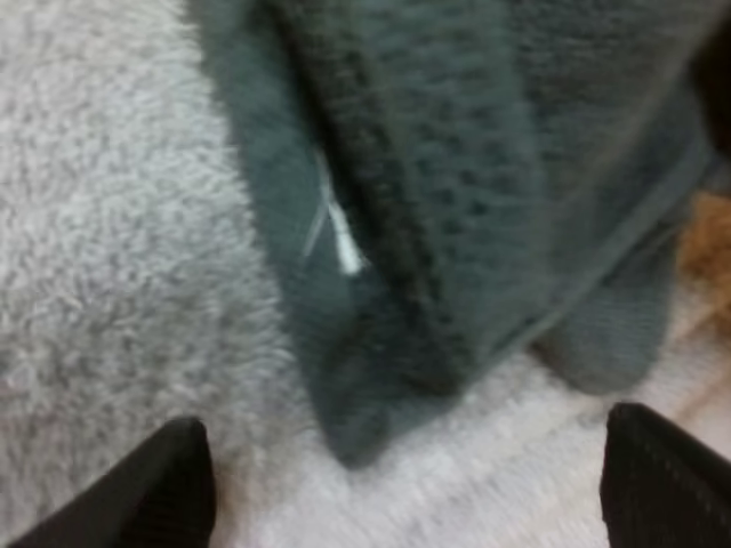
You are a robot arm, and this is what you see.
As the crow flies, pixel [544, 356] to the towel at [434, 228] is 6.8 cm.
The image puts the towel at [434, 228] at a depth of 13.4 cm.
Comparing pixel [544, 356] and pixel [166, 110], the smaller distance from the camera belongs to pixel [166, 110].
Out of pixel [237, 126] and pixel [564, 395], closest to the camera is pixel [237, 126].
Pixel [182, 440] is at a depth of 9.1 cm.
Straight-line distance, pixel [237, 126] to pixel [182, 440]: 5.9 cm.
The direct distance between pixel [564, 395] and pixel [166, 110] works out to 13.0 cm.
